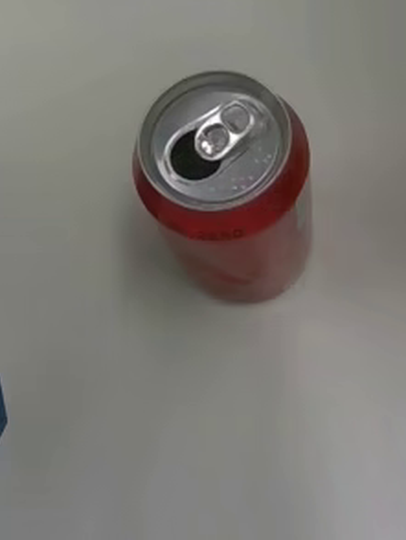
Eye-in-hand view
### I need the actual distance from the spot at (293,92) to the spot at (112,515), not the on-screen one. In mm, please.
232 millimetres

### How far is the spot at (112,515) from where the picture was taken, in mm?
345 millimetres

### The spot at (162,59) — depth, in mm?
411 millimetres

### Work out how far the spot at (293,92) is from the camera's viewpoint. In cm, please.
39.2 centimetres

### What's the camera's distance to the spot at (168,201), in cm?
25.4 centimetres

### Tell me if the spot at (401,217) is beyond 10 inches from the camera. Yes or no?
yes

